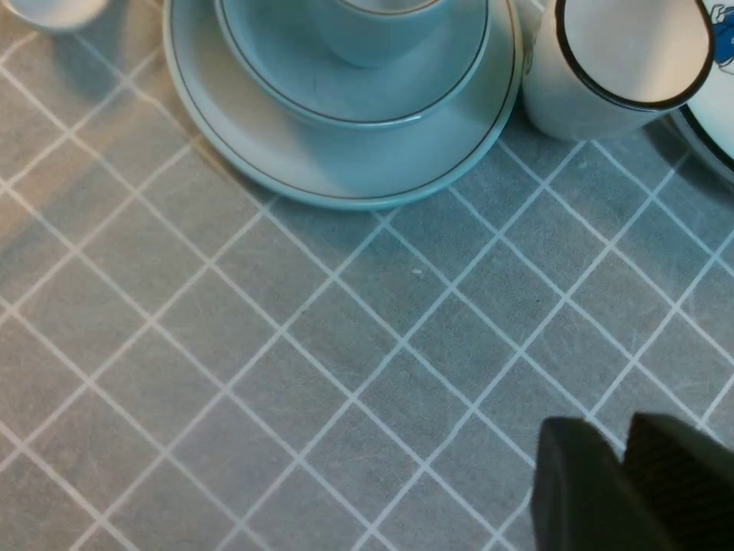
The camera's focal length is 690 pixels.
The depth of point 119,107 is 13.6 inches.
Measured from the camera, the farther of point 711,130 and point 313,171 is point 711,130.
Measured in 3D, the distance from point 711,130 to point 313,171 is 9.1 inches.
